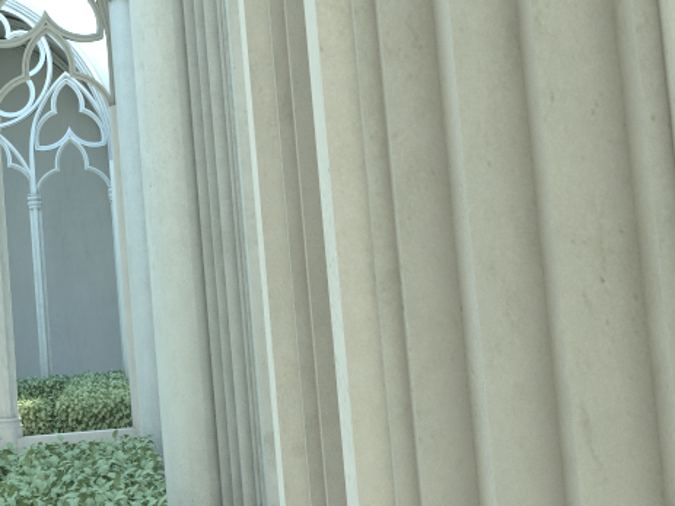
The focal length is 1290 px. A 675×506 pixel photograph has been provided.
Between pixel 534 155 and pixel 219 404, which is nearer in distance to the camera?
pixel 534 155

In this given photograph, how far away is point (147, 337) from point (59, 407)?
5150mm

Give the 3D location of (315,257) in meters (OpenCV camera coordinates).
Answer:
(-0.02, 0.00, 1.30)

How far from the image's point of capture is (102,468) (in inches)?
266

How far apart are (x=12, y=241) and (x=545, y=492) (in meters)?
26.0

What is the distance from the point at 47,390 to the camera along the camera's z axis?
20.7 meters

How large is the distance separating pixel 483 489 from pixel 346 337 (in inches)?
5.4

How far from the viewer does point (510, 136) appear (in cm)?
87

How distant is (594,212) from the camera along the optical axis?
2.76ft

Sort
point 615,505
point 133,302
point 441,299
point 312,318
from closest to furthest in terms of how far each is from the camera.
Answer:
1. point 615,505
2. point 441,299
3. point 312,318
4. point 133,302

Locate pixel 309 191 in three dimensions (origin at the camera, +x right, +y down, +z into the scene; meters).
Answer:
(-0.03, -0.06, 1.30)

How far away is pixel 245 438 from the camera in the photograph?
4494 millimetres

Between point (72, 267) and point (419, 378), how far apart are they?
2580 centimetres

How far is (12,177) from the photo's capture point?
2597 centimetres

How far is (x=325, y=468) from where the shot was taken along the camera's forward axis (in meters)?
1.29

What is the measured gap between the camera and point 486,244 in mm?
860

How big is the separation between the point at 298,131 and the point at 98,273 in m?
25.4

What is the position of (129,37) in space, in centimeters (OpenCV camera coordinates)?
(-150, -156, 923)

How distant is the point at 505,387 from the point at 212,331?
12.4 ft

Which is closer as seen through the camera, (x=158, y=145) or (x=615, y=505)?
(x=615, y=505)

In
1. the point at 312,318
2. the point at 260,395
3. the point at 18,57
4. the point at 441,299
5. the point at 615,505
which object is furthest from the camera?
the point at 18,57

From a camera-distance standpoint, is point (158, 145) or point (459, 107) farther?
point (158, 145)

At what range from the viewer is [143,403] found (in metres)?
9.15
